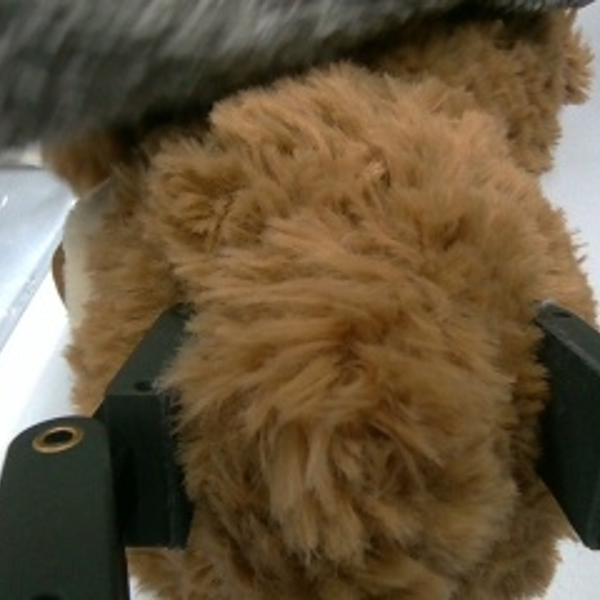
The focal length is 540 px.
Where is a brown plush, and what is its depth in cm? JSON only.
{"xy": [336, 213], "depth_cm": 8.1}
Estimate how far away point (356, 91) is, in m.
0.092
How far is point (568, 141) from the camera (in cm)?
25.0
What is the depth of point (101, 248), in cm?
9.6
